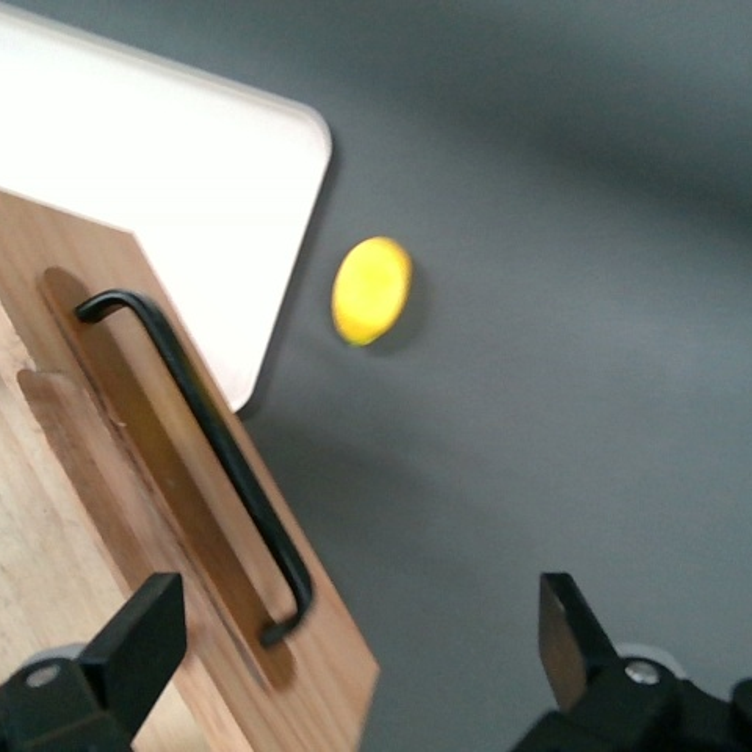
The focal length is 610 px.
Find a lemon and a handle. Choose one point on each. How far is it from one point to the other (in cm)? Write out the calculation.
Lemon: at (372, 290), depth ≈ 46.0 cm
Handle: at (231, 450), depth ≈ 18.7 cm
Gap in the image plane ≈ 9.5 cm
Depth gap = 46.0 - 18.7 = 27.3 cm
Total distance = sqrt(gap in the image plane^2 + depth gap^2) = sqrt(9.5^2 + 27.3^2) = 28.9 cm
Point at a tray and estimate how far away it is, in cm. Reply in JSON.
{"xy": [119, 173], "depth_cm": 51.7}
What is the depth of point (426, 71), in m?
0.48
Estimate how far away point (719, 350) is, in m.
0.47
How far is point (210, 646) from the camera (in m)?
0.17
